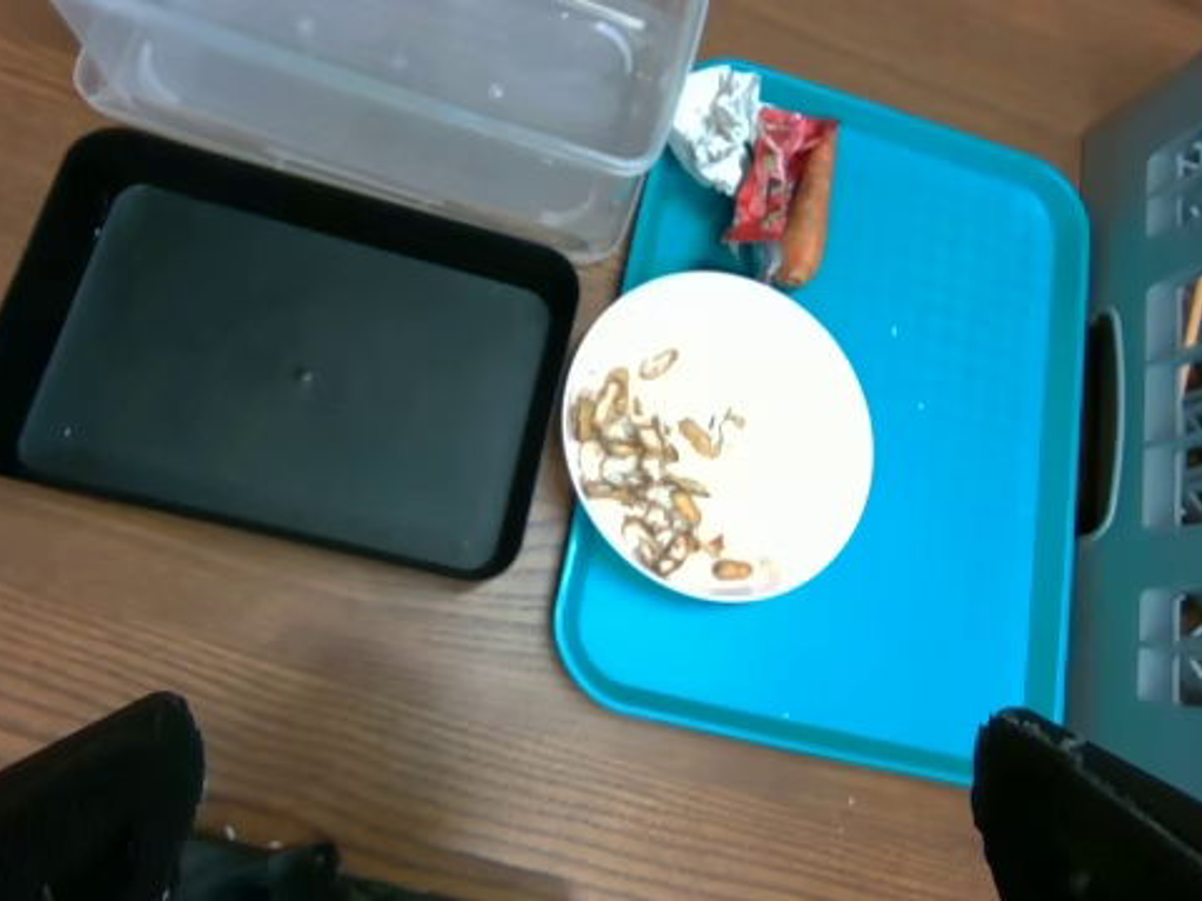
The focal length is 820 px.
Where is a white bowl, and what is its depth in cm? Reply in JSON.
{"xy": [765, 366], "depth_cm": 47.6}
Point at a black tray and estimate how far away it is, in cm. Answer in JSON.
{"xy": [274, 354], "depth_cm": 44.1}
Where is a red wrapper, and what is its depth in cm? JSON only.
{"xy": [792, 133], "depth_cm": 50.8}
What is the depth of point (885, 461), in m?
0.496
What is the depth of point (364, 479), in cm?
43.6
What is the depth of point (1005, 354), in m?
0.529
